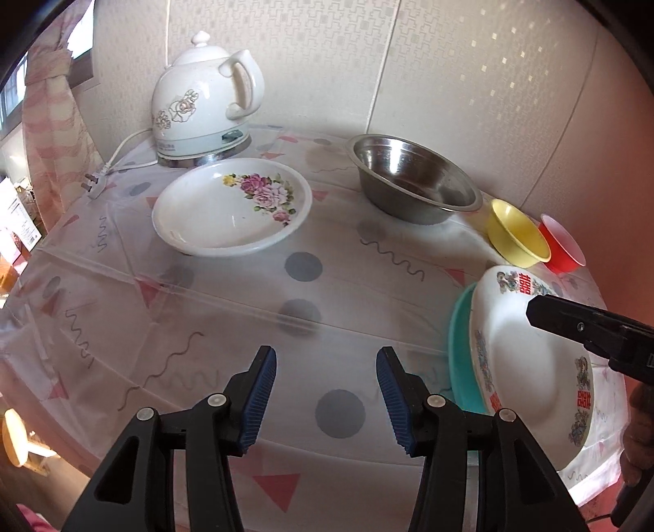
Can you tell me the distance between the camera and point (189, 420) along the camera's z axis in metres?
0.06

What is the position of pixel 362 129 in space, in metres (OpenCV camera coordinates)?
(0.065, -0.275, 0.375)

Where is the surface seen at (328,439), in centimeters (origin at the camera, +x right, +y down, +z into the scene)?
(0.2, 9.1, 13.0)

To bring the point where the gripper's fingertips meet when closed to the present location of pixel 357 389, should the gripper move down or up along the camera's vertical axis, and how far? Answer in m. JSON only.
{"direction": "down", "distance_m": 0.032}

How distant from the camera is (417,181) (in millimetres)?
317

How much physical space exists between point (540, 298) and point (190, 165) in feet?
1.29

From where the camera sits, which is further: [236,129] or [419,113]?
[419,113]

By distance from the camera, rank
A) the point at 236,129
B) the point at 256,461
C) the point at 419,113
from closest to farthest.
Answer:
the point at 256,461
the point at 236,129
the point at 419,113

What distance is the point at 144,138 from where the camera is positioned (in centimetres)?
32.2

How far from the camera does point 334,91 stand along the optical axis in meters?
0.32

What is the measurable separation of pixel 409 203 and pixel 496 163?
33.5 centimetres

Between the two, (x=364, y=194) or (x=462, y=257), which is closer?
(x=462, y=257)

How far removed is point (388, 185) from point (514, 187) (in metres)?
0.41

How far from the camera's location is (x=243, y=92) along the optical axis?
0.767 ft

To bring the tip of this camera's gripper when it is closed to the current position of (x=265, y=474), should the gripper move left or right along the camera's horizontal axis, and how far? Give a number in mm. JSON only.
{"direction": "left", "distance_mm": 34}

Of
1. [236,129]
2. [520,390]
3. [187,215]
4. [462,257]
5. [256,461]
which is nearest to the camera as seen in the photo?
[256,461]

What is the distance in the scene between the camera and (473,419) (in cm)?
6.8

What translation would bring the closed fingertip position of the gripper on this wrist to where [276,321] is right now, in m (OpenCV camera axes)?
(-0.034, -0.010, 0.041)

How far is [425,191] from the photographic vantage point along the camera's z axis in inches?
12.44

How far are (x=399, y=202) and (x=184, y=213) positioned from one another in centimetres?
21.9

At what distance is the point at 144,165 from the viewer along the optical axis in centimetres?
27.2

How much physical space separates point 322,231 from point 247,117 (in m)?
0.23

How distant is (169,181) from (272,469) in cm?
32.0

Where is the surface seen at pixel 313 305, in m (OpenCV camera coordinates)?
(-0.009, 0.014, 0.184)

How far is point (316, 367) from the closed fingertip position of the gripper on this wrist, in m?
0.03

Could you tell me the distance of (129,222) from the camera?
20.3cm

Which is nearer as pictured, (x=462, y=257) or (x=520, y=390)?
(x=520, y=390)
